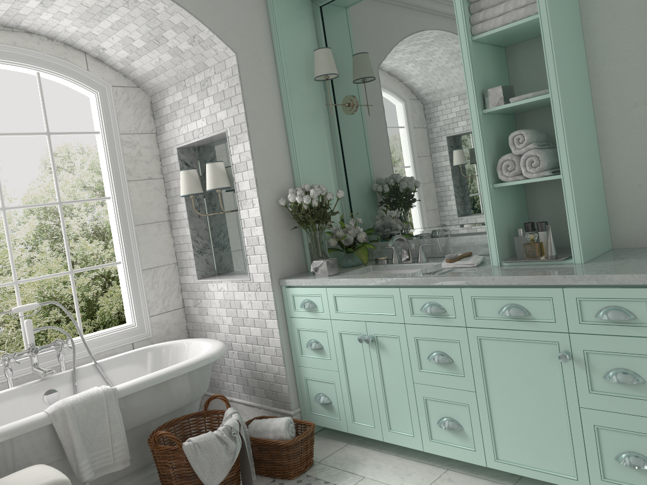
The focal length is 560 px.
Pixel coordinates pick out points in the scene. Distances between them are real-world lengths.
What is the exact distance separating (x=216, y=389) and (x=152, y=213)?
5.07ft

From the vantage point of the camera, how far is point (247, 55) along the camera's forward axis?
3.95m

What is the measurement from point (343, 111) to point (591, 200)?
199 centimetres

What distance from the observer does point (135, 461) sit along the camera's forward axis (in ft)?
11.2

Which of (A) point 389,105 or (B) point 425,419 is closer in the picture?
(B) point 425,419

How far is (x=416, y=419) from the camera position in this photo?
3.28 meters

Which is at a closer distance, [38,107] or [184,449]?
[184,449]

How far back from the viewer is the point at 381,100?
4.04m

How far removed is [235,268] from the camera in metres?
4.51

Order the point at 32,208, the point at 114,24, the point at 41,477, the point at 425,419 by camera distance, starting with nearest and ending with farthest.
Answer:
the point at 41,477, the point at 425,419, the point at 114,24, the point at 32,208

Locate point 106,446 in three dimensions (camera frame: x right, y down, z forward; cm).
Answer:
(-119, 125, 308)

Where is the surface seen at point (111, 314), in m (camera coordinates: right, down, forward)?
(-3.60, 1.62, 9.51)

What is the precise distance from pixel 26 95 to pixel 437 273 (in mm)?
8106

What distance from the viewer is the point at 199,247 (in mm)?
4612

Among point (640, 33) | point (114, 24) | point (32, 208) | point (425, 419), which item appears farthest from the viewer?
point (32, 208)

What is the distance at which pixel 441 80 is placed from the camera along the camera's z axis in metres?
3.69

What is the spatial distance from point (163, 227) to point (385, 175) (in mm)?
1937

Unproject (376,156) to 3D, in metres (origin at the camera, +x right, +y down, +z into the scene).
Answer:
(0.40, -0.46, 4.14)

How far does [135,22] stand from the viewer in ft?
12.6

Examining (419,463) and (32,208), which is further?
(32,208)

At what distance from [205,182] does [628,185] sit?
3.10 metres

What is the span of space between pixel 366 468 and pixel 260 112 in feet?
8.05

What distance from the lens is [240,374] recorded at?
4332 mm
